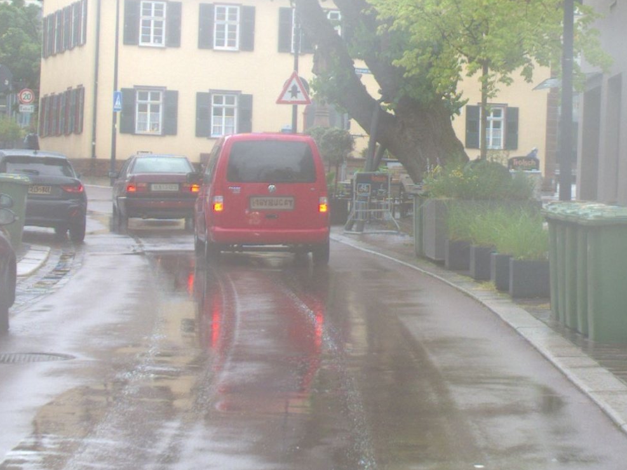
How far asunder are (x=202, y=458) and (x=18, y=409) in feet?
7.17

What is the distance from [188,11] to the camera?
249ft

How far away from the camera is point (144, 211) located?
1600 inches

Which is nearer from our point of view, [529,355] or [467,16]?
[529,355]

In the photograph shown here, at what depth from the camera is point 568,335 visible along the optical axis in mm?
18228

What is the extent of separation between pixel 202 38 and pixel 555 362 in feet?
198

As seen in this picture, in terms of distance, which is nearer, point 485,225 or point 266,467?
point 266,467

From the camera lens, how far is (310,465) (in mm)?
10737

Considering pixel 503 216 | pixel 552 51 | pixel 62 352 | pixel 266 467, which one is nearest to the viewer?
pixel 266 467

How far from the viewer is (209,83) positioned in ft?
250

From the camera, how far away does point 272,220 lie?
97.3 feet

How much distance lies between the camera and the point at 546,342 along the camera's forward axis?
715 inches

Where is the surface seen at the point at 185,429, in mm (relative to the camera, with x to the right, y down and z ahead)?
(-706, 1060, 12018)

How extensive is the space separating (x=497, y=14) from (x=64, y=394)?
16782 mm

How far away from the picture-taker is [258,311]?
29.8 metres

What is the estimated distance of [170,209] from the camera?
4100 centimetres

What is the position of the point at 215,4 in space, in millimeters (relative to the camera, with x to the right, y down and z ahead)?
(-3446, -8010, 76138)

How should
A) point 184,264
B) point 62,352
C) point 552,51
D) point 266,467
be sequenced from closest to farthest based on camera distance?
point 266,467
point 62,352
point 552,51
point 184,264

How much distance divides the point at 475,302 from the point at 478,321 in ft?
9.11

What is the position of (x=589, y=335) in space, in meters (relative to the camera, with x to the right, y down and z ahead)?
(2.35, 0.85, 18.48)

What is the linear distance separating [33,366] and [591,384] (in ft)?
12.7

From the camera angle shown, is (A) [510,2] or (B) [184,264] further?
(B) [184,264]

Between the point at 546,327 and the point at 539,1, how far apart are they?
12.4m
